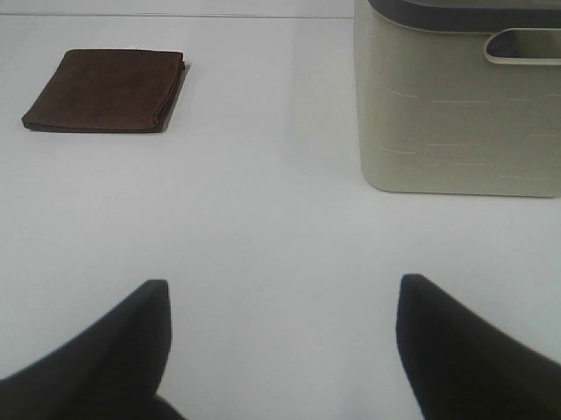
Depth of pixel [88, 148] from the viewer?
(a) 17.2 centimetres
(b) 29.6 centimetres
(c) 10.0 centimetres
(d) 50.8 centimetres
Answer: d
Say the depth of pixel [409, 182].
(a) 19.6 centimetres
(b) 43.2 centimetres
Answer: b
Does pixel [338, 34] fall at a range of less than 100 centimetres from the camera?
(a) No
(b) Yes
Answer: b
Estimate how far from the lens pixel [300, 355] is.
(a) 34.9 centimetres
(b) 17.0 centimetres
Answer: a
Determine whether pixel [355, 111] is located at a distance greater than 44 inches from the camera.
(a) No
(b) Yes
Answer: a
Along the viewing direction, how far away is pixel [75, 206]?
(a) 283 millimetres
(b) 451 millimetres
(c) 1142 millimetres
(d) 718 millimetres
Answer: b
